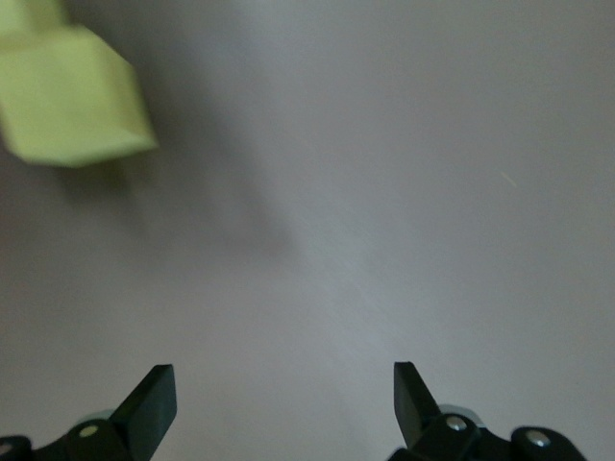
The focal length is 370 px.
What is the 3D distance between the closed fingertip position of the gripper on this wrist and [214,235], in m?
0.151

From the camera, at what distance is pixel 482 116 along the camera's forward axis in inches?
12.15

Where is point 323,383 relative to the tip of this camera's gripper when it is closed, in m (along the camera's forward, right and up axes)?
(0.155, 0.022, -0.071)

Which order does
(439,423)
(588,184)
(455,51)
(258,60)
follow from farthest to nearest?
(588,184) → (455,51) → (258,60) → (439,423)

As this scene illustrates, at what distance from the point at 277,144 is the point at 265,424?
234 mm

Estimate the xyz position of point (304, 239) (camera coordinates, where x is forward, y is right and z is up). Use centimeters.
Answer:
(30.0, -0.5, -0.6)

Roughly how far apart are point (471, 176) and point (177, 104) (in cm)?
24.3

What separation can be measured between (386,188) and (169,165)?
0.171 meters

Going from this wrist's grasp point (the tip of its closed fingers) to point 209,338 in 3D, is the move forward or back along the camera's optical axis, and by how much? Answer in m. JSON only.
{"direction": "forward", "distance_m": 0.136}

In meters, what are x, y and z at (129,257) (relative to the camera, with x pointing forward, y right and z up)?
(0.283, -0.138, -0.020)

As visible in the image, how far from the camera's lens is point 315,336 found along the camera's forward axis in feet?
1.026

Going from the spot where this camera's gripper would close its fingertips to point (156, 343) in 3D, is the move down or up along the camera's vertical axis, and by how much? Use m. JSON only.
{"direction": "down", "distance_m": 0.029}

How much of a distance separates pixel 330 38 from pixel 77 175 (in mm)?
214

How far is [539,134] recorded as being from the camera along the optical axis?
318 mm

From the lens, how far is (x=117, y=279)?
284mm

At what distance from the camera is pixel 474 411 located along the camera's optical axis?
0.344 m

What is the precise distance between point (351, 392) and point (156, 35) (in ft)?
1.061

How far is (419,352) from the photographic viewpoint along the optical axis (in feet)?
1.077

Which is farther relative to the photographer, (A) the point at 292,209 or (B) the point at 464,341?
(B) the point at 464,341

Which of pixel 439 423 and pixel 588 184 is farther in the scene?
pixel 588 184

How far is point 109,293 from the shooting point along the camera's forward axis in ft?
0.932

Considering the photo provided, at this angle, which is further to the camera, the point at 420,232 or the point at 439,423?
the point at 420,232

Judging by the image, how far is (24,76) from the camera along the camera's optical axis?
0.691 ft

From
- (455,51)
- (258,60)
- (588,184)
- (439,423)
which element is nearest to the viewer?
(439,423)

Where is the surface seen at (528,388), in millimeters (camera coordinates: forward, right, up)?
(350, 208, -149)

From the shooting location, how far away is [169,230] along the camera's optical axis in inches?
11.17

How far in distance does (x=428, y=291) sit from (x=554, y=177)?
152 millimetres
